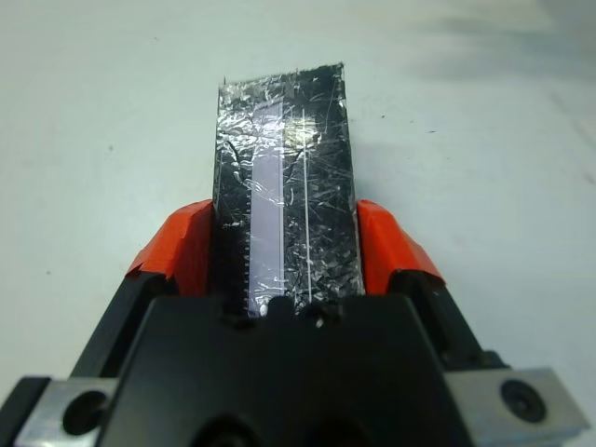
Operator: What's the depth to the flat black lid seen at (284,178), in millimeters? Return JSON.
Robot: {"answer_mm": 119}
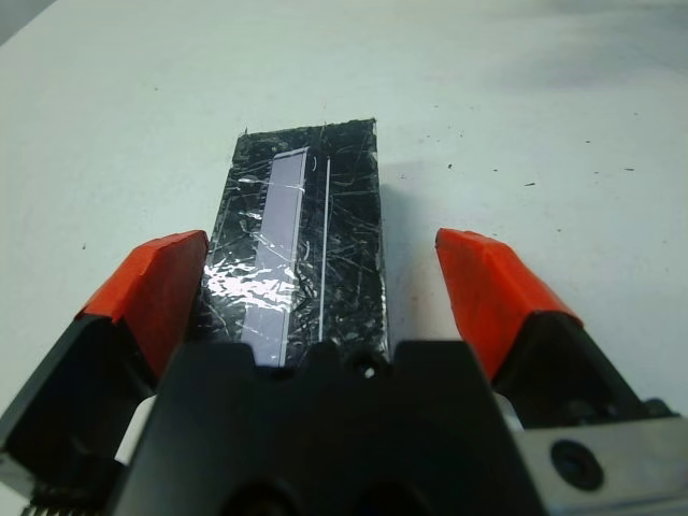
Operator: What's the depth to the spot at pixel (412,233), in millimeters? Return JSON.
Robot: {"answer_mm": 128}
